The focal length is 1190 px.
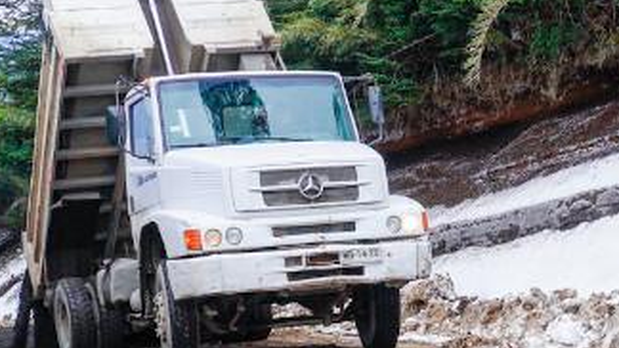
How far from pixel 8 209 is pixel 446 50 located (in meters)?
14.6

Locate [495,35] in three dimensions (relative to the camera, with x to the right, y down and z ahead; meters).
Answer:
(2.77, -2.05, 17.68)

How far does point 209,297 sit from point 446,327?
3.89 meters

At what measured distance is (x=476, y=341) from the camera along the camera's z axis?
11.4m

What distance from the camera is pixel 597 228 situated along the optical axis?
46.0 feet

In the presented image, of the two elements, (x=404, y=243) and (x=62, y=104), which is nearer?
(x=404, y=243)

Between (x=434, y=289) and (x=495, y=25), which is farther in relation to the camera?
(x=495, y=25)

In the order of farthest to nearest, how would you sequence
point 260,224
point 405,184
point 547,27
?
point 405,184, point 547,27, point 260,224

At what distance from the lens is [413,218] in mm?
10404

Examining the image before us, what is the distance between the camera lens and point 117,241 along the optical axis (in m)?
13.1

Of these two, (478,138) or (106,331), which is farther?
(478,138)

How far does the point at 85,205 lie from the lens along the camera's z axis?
13285 mm

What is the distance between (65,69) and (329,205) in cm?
348

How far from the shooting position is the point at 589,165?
15.9m

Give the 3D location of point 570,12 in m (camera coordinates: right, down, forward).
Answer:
(3.75, -2.32, 17.07)

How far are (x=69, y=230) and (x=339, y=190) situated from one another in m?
4.37

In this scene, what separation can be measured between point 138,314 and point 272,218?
2.64 m

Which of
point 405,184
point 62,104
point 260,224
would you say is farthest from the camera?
point 405,184

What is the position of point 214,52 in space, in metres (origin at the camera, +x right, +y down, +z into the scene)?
(-0.93, -1.20, 11.94)

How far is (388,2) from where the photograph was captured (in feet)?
61.5

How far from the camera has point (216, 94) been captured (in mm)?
11101

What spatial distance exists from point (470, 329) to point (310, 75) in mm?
3344

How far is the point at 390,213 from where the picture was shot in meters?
10.3
